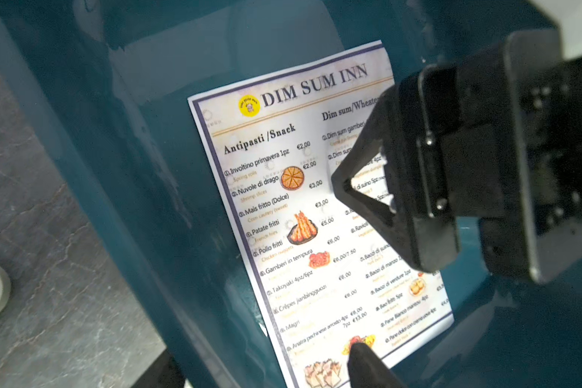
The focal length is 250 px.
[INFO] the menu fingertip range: 4 inches
